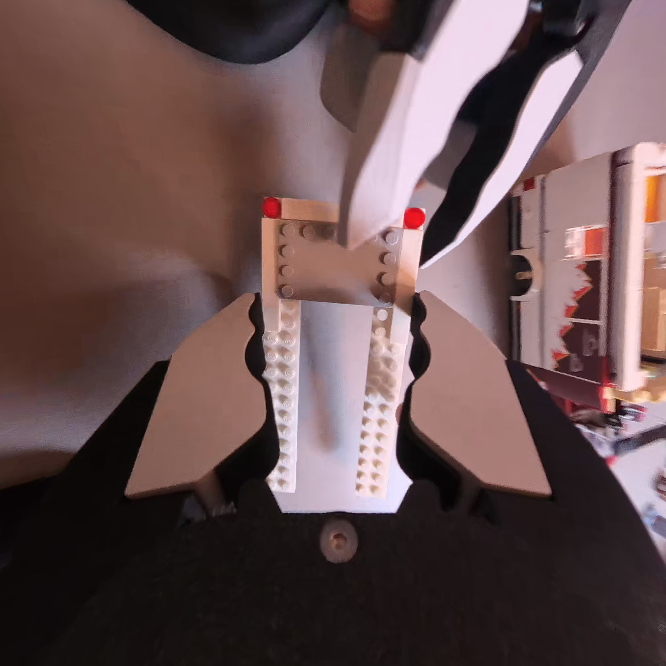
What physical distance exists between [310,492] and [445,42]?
200 mm

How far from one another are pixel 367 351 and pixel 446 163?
0.103 meters

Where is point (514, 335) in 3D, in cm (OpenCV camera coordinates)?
(12.0, 0.1, 20.9)

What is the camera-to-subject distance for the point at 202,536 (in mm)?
52

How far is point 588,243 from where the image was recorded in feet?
0.512

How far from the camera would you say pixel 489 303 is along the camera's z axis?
20.4 cm

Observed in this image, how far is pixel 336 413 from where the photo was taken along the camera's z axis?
0.603ft

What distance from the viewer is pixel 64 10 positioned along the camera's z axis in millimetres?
121

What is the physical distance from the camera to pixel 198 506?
0.211 feet

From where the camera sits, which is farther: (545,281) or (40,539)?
(545,281)

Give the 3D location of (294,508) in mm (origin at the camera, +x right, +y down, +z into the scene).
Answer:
(-21, 97, 185)

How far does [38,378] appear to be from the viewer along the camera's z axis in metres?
0.139

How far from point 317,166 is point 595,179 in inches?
5.29

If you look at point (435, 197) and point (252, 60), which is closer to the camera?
point (252, 60)

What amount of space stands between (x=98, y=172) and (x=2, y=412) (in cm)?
10.7

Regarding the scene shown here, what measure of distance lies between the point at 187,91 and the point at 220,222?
5.7 cm

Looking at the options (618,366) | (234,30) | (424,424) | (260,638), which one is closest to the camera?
(260,638)

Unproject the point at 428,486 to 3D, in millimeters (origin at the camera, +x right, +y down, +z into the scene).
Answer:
(18, 28, 61)

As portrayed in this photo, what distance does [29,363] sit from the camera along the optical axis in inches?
5.41

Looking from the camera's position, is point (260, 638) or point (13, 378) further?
point (13, 378)

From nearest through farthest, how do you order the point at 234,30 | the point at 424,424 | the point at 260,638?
the point at 260,638, the point at 424,424, the point at 234,30

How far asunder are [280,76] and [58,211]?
114 millimetres

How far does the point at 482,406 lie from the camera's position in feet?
0.253
